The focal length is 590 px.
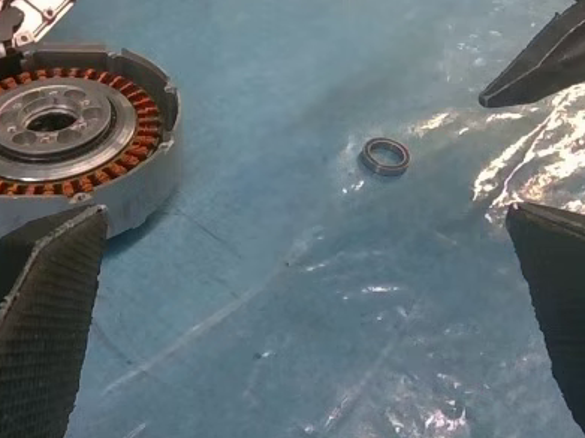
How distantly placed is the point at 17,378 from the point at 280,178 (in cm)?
17.6

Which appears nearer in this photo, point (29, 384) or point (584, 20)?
point (29, 384)

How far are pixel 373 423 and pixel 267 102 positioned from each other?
0.152m

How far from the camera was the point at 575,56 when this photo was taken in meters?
0.175

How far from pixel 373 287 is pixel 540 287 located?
0.373 feet

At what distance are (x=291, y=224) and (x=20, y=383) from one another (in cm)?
15.8

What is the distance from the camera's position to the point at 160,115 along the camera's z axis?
8.57 inches

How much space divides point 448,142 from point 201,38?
0.452 feet

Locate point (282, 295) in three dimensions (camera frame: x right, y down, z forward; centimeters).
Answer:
(-0.4, 2.5, 19.8)

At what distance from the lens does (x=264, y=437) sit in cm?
16.6

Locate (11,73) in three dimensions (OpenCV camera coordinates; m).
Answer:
(-0.114, -0.059, 0.226)

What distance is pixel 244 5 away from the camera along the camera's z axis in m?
0.335

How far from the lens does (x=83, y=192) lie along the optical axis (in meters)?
0.184

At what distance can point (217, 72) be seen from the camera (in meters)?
0.283

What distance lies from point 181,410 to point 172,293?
0.130 ft

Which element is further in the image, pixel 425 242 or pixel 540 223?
pixel 425 242

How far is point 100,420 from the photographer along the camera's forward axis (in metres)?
0.163

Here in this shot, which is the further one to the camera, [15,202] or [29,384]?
[15,202]

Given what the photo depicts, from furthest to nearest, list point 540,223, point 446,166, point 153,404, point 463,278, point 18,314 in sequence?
point 446,166 > point 463,278 > point 153,404 > point 540,223 > point 18,314

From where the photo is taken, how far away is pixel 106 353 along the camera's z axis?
0.577 feet

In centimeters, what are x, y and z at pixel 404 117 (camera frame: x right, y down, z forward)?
(5.1, -4.7, 27.4)

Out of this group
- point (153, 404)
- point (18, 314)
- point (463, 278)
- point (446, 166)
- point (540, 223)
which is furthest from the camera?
point (446, 166)

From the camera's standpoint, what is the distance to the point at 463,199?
242 mm
